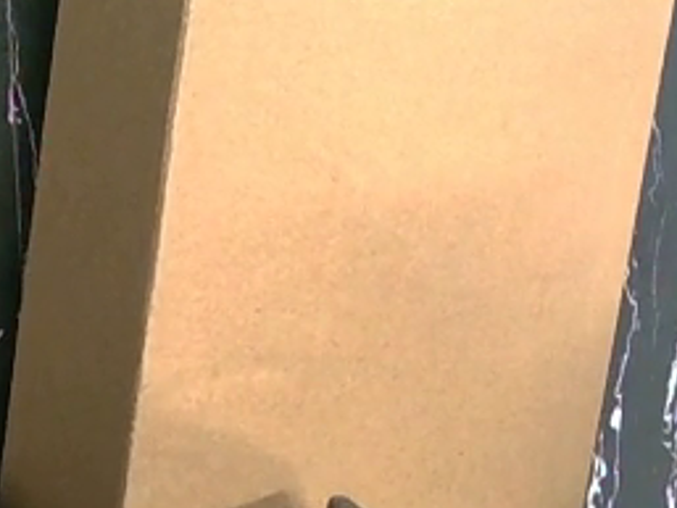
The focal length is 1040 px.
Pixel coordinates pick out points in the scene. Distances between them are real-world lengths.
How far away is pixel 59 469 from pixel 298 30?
6.5cm

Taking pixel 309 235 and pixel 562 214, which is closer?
pixel 309 235

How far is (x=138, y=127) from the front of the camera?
0.13 meters

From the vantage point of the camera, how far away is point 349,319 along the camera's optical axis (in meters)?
0.15

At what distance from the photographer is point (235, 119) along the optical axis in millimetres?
131

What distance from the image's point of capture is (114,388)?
12.5cm

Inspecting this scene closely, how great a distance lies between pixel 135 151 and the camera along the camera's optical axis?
12.7 centimetres

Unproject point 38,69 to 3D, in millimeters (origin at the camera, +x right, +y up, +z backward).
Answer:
(-42, 26, -145)

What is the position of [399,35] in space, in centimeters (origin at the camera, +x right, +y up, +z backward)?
(0.8, 3.0, -15.3)

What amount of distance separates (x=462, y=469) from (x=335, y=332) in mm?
47

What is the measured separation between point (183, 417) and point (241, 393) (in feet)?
0.03

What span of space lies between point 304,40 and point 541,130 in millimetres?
61

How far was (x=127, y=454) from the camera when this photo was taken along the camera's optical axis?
12.3 cm

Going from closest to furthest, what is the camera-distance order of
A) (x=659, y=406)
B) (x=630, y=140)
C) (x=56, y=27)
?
(x=56, y=27)
(x=630, y=140)
(x=659, y=406)

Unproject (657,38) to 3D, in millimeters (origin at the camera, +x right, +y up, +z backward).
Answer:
(59, 40, -213)

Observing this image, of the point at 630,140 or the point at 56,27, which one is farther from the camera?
the point at 630,140

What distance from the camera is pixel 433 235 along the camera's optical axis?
0.17 meters

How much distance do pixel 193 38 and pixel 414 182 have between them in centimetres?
4.8

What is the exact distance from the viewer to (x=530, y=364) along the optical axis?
0.645ft

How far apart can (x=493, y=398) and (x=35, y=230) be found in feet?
0.29

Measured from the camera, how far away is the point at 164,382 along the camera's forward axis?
4.98 inches

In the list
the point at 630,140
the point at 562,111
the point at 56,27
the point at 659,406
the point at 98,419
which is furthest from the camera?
the point at 659,406
